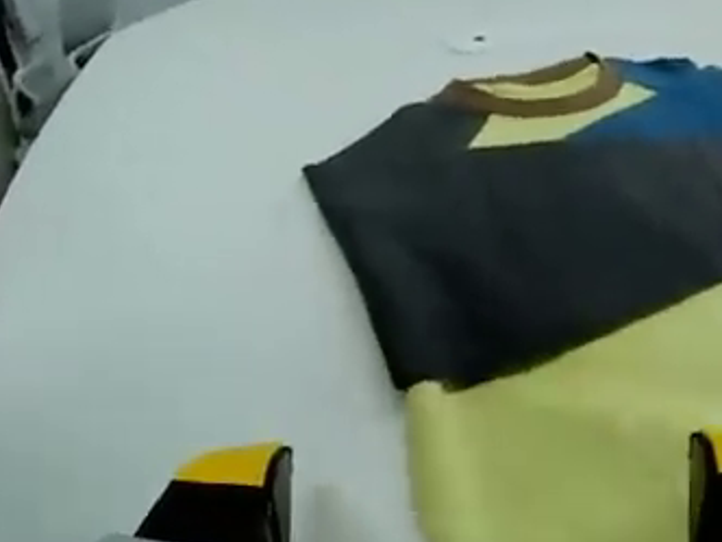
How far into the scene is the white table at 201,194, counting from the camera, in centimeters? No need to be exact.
about 27 cm
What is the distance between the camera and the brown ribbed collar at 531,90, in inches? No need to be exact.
about 11 in
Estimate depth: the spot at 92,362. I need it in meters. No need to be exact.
about 0.20 m
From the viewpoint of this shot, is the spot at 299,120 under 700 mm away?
yep
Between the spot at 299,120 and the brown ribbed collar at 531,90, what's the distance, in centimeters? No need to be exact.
about 16 cm
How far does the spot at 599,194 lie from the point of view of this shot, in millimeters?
about 203 mm
